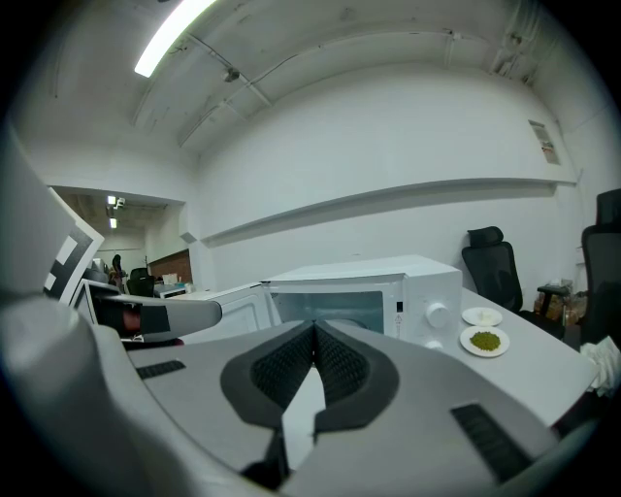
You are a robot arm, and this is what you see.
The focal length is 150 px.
Prompt: The spot at pixel (201, 287) vs the microwave @ (388, 290): is the first one nearer the camera? Return a boolean.
Response: False

Prompt: how far between the spot at pixel (330, 149) and the microwave @ (388, 290)
Measure in meters. Roughly is fine.
Response: 1.4

Prompt: Tell me if the spot at pixel (267, 248) is nearer to the camera than 1.2 meters. Return a boolean.
Response: False

Prompt: Checking: how far is the spot at pixel (211, 278) from my camera right now? Measure in meters. Roughly is fine.
Response: 2.0

Prompt: Distance of the spot at pixel (300, 142) from the lens? Measure in meters. Roughly is fine.
Response: 1.3

Prompt: Could you work out the distance between the spot at pixel (261, 156) and the spot at pixel (267, 248)? Measure in meters. Roughly is fine.
Response: 1.1

